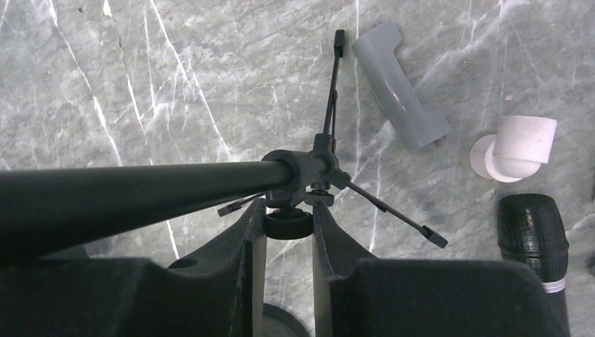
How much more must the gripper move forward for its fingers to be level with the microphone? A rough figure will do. 27 mm
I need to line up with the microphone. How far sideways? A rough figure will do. Right by 179 mm
